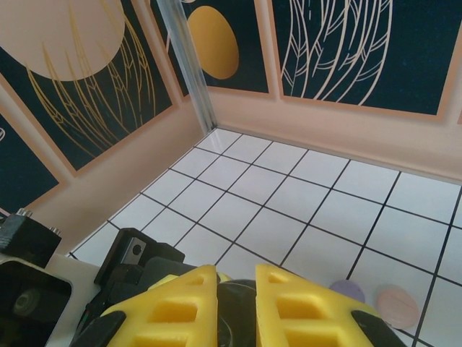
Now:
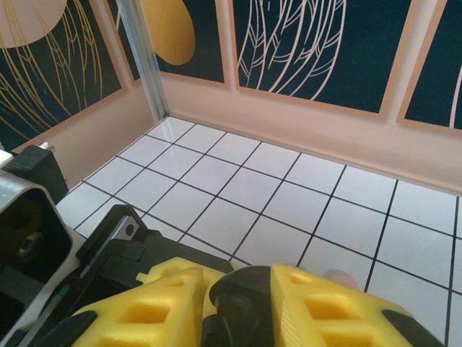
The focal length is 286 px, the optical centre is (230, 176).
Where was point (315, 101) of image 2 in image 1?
[363, 106]
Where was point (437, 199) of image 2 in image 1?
out of view
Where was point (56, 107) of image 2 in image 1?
[117, 127]
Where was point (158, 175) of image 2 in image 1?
[207, 186]
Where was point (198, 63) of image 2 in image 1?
[243, 76]
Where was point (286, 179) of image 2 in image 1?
[334, 188]
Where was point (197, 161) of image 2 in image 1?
[244, 171]
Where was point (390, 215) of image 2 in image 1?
[453, 226]
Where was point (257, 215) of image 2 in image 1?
[304, 225]
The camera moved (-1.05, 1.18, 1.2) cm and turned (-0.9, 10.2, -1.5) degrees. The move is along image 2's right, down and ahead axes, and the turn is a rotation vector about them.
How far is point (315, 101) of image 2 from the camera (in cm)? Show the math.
Match in image 1: (363, 106)
Lens distortion: small
Corrected for the turn = (363, 106) rotated by (0.9, -10.2, 1.5) degrees = (307, 108)
Parallax in x = 307 - 315 = -8 px, too small to triangulate
Depth ≈ 58.9 cm
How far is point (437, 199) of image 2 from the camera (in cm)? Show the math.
Match in image 1: out of view, so can't triangulate
Depth ≈ 51.1 cm
